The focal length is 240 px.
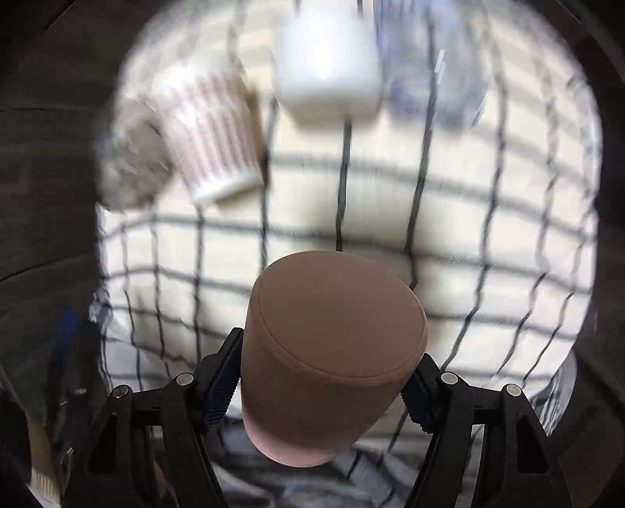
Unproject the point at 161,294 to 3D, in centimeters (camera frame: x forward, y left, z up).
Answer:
(20.8, 15.6, -2.7)

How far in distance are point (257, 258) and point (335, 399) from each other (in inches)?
5.31

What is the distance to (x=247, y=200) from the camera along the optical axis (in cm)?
16.8

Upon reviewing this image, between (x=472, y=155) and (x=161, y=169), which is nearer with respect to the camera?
(x=472, y=155)

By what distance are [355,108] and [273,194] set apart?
8.1 centimetres

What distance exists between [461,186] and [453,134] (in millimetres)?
38

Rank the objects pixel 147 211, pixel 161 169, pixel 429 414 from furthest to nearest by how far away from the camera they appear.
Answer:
pixel 147 211 → pixel 161 169 → pixel 429 414

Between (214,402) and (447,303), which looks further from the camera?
(447,303)

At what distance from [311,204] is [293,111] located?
0.064 meters

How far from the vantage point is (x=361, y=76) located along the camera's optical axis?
0.088 metres

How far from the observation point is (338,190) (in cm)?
15.3

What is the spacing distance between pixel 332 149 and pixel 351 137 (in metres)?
0.016

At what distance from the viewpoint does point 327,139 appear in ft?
0.478

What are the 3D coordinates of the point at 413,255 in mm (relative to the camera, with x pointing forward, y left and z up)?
(151, -65, 8)

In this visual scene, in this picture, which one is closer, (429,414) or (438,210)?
(429,414)

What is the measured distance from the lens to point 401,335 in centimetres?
6.8

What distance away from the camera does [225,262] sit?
0.598 feet

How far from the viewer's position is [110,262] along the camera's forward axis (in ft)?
0.728

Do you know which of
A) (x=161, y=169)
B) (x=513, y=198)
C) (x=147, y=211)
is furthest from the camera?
(x=147, y=211)

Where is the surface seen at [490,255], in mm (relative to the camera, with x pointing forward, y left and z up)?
(137, -123, 9)

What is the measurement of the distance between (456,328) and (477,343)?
2.7 centimetres

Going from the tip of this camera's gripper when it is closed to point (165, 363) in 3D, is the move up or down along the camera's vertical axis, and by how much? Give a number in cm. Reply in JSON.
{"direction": "down", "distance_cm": 7.7}

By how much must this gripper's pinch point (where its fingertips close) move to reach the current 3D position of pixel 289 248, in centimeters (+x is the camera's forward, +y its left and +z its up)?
(4.0, 2.0, 5.1)

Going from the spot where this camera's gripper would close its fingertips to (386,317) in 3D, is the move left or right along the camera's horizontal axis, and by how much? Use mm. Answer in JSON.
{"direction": "right", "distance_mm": 21}

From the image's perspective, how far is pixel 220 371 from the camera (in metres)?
0.078

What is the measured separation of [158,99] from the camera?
0.097m

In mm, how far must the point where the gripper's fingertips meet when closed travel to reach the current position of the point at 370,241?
70
